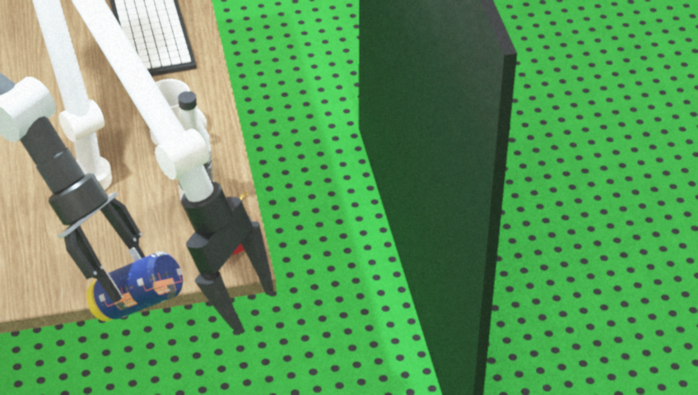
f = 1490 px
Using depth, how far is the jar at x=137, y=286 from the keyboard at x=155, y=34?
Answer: 1.05m
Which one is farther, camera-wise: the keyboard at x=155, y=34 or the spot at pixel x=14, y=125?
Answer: the keyboard at x=155, y=34
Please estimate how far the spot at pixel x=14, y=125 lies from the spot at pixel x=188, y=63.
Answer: 0.96m
